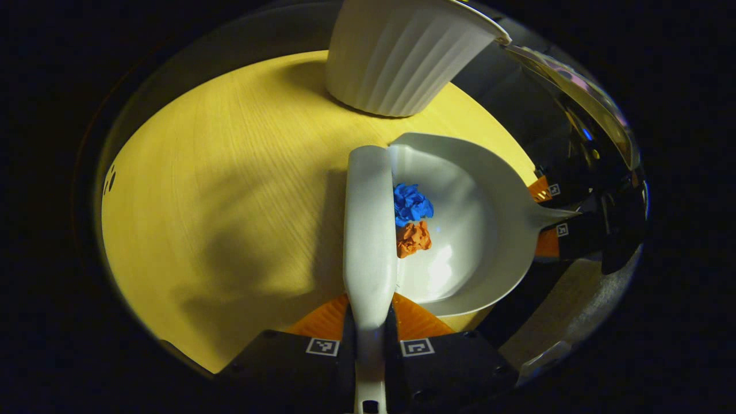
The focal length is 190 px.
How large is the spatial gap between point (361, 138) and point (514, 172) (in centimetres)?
18.4

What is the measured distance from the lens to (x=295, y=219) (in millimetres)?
165

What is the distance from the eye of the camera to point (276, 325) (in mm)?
130

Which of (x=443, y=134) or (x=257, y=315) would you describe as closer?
(x=257, y=315)

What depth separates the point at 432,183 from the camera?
0.589ft

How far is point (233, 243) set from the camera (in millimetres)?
142

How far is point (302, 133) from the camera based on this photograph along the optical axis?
0.632 ft

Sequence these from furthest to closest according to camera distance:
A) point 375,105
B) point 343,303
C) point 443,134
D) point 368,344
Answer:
point 443,134 → point 375,105 → point 343,303 → point 368,344

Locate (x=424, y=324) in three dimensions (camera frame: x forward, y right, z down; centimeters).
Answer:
(8.5, 3.3, 7.6)

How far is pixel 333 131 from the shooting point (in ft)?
0.669

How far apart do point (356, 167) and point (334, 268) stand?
0.341 ft

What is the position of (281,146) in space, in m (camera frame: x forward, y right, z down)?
(0.181, -0.098, -0.084)

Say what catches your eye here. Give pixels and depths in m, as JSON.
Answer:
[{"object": "yellow wooden tabletop", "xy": [230, 189], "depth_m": 0.154}, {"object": "pan floor", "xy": [476, 230], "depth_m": 0.176}, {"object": "small broom", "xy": [368, 224], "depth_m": 0.119}]

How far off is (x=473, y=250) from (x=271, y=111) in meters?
0.318

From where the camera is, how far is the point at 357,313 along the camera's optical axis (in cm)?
9.9

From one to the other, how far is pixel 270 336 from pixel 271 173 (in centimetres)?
16.8

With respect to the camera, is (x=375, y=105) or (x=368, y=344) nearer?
(x=368, y=344)

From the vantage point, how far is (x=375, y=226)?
11.8cm
